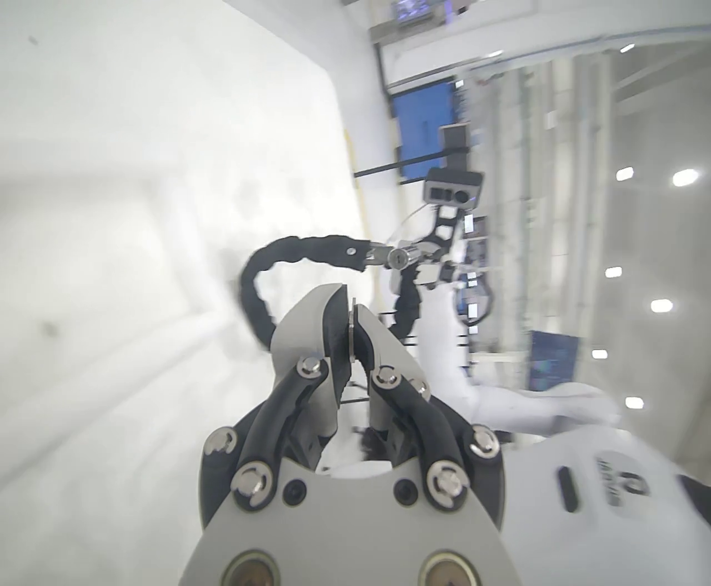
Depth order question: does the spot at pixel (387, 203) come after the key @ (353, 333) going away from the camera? Yes.
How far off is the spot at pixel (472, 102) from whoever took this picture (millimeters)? 4033 millimeters.
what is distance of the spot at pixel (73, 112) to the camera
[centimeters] 17.7 centimeters.
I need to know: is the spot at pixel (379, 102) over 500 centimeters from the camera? No.
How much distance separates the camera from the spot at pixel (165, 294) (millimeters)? 237 millimeters.
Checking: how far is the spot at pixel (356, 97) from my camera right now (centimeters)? 284.6 centimeters.
